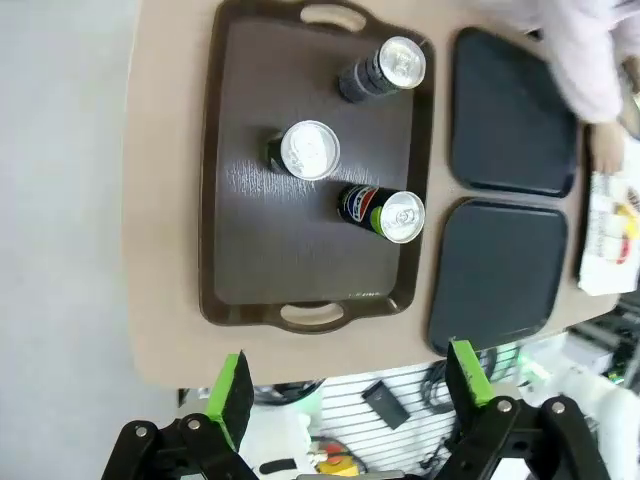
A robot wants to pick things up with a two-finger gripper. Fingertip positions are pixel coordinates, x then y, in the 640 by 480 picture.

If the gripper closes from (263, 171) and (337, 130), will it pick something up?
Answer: Yes

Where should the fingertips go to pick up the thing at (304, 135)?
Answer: [[297, 113], [303, 189]]

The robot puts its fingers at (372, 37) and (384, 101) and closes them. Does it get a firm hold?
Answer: Yes

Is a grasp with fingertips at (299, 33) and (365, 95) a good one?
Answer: No

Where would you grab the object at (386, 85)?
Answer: [[373, 36], [403, 100]]

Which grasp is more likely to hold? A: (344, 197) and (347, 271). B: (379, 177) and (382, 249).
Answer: B

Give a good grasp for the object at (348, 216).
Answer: [[377, 245], [397, 179]]

